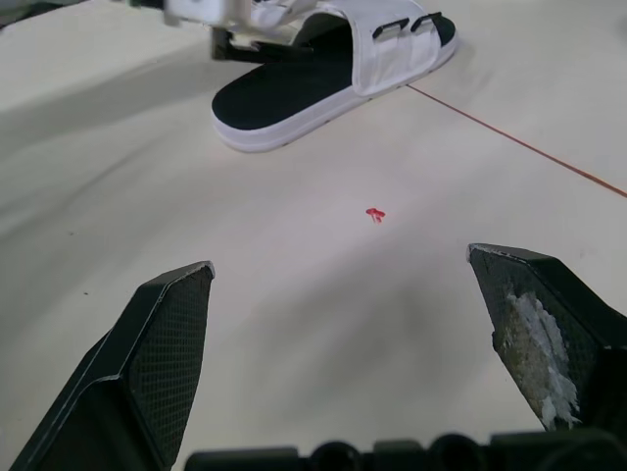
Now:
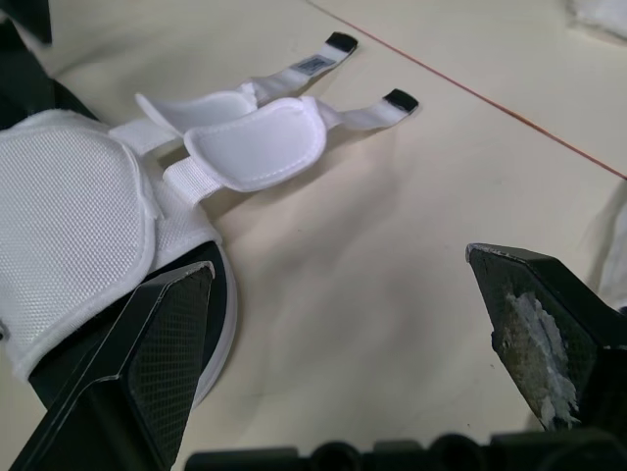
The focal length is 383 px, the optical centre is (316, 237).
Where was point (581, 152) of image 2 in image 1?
out of view
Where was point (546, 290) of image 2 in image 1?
on the gripper
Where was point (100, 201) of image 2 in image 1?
hidden
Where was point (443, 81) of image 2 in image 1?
[511, 149]
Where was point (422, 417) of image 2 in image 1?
out of view
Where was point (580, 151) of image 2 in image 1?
out of view
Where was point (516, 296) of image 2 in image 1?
on the gripper
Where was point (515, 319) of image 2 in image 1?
on the gripper
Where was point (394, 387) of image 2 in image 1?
out of view
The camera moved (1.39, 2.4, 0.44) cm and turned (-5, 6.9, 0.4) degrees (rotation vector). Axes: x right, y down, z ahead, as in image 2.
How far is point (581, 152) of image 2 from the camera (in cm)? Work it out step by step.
In image 1: out of view, so can't triangulate
Estimated depth ≈ 23.7 cm
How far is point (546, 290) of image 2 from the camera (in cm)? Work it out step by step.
In image 1: it moves with the camera, so can't triangulate
Estimated depth ≈ 6.9 cm
